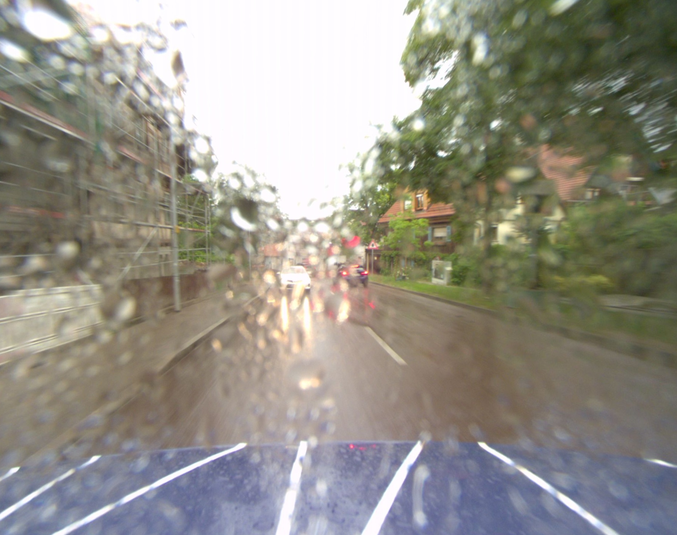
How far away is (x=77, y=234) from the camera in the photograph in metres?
9.62

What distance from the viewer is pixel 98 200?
10300 millimetres

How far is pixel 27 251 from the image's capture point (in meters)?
9.05

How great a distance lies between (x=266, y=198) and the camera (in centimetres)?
3486

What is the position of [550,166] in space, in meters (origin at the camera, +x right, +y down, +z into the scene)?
(20.06, -9.70, 35.54)

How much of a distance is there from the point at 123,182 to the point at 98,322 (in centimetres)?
742

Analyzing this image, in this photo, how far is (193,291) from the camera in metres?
11.9

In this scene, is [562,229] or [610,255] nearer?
[610,255]

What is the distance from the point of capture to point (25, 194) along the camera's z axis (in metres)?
8.69

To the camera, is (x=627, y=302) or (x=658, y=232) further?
(x=658, y=232)

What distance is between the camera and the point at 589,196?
31.1 metres

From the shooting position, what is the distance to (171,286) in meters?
10.1

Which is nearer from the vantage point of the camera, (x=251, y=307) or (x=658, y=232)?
(x=251, y=307)

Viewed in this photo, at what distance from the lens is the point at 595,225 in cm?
1814

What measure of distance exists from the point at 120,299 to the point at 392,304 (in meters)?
9.05

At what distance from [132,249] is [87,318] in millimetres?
7371

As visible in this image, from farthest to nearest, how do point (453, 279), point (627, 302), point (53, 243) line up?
1. point (453, 279)
2. point (627, 302)
3. point (53, 243)

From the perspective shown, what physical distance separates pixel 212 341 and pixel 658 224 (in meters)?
20.7

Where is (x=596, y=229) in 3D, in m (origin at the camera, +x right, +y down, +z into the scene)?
(12.37, -1.83, 18.24)

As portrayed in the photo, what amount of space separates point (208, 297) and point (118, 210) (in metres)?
4.56

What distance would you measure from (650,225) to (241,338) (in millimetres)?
19535

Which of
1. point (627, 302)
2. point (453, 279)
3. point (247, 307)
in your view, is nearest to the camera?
point (247, 307)

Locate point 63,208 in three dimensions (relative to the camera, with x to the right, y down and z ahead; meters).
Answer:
(-8.21, -1.74, 9.53)
